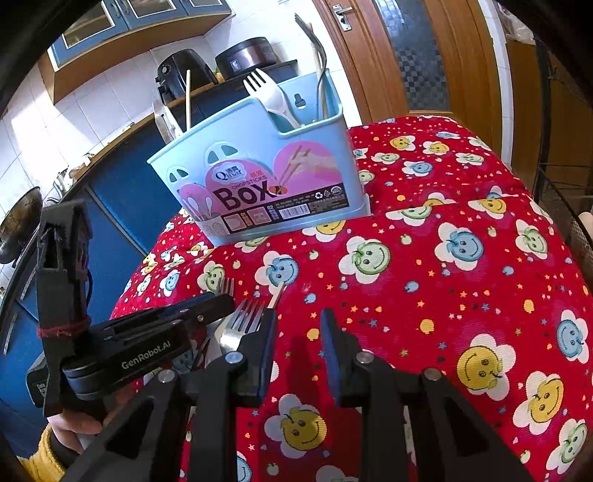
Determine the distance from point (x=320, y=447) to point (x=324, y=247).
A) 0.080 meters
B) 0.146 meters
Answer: B
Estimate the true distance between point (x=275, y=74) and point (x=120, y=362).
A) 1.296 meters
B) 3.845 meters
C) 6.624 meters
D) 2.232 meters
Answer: A
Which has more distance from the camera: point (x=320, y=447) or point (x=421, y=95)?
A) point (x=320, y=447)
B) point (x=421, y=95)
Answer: B
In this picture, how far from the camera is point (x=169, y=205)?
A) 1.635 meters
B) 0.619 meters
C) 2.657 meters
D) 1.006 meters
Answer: B
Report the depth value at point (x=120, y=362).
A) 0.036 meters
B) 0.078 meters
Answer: B
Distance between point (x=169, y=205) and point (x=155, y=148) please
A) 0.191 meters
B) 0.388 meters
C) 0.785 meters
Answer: A
